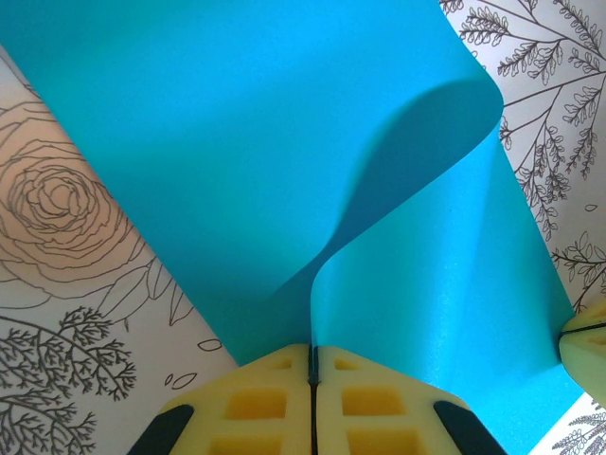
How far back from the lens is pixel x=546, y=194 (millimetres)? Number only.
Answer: 118
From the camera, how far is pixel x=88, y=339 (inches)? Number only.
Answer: 3.2
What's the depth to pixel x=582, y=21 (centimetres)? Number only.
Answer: 11.7
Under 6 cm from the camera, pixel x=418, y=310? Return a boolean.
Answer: False
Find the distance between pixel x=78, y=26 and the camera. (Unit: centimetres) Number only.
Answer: 7.4
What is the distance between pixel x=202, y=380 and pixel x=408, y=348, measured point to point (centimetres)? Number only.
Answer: 5.6
